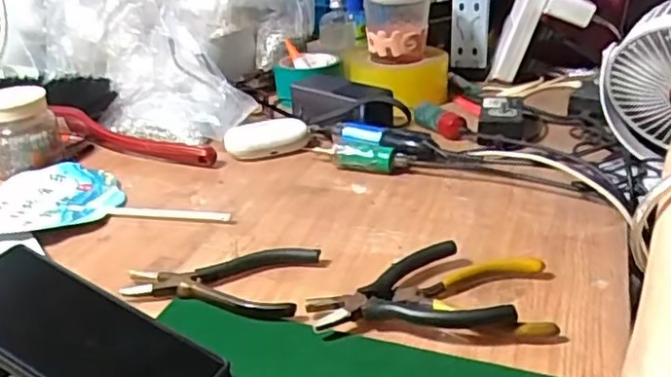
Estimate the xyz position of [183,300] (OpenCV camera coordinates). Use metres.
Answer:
(-0.112, 0.082, 0.456)

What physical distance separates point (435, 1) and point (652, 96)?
15.16 inches

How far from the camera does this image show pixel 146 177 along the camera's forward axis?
2.203 ft

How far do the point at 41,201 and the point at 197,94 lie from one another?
9.05 inches

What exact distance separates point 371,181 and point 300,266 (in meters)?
0.168

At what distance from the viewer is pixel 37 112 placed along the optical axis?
2.202ft

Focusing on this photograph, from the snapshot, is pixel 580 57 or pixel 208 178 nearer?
pixel 208 178

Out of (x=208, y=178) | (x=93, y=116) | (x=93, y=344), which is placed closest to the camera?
(x=93, y=344)

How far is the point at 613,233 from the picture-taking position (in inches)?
20.59

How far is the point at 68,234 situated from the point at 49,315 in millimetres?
209

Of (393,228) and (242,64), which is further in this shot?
(242,64)

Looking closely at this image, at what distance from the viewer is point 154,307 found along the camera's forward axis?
45.9 cm

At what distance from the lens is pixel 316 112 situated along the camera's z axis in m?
0.723

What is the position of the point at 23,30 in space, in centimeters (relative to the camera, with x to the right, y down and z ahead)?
(-44.8, -22.7, 89.5)

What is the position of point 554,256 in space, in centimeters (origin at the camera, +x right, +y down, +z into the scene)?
(16.7, 5.2, 49.4)

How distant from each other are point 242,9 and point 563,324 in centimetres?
66.0

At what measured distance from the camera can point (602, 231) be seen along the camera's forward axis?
0.527 m

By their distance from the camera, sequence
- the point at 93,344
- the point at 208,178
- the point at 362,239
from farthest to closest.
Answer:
the point at 208,178, the point at 362,239, the point at 93,344

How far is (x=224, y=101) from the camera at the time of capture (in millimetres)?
726

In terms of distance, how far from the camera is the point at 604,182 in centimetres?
56.2

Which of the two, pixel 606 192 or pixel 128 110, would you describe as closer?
pixel 606 192

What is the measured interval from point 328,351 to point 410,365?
53mm

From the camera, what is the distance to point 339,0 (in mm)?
901
